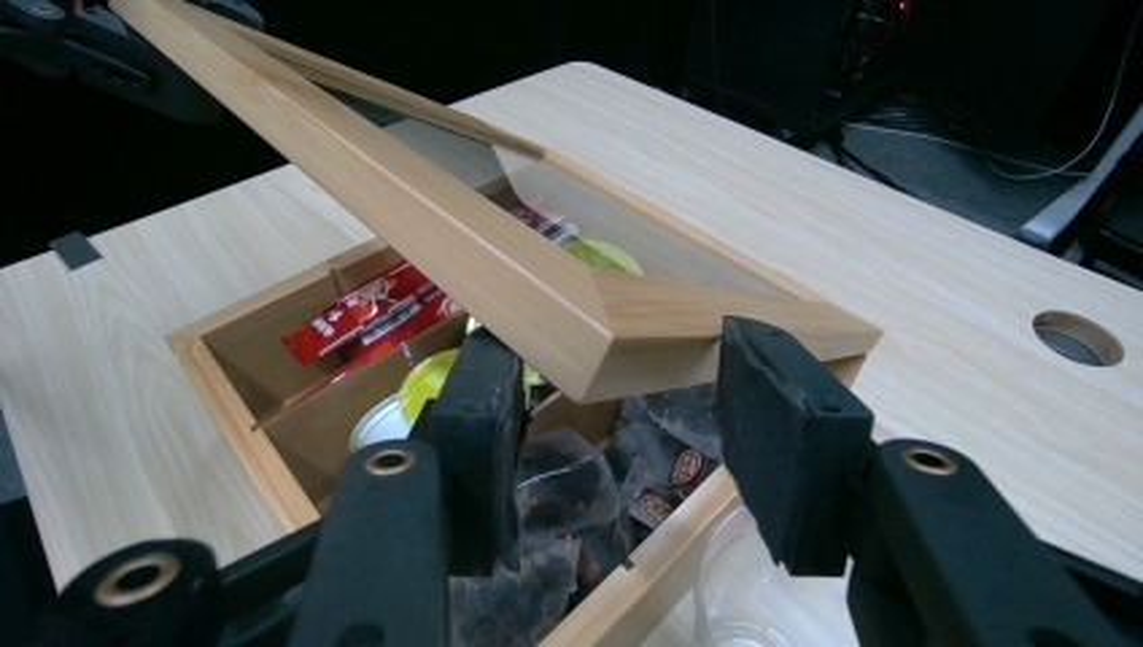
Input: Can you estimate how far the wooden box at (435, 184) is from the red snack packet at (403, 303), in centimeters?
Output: 15.4
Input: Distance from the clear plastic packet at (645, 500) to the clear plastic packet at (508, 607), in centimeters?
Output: 7.5
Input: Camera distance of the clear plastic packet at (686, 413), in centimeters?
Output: 24.8
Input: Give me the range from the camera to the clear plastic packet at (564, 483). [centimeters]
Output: 23.1
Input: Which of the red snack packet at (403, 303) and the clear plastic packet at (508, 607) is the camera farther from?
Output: red snack packet
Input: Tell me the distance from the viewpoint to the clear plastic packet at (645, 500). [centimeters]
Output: 24.6
